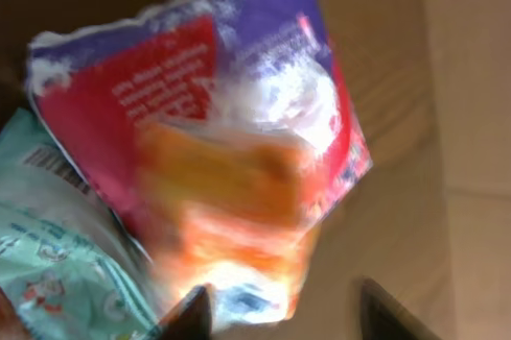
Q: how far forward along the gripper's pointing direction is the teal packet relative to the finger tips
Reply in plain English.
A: Around 16 millimeters forward.
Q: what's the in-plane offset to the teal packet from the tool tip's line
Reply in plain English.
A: Move 75 millimeters to the left and 4 millimeters up to align with the teal packet.
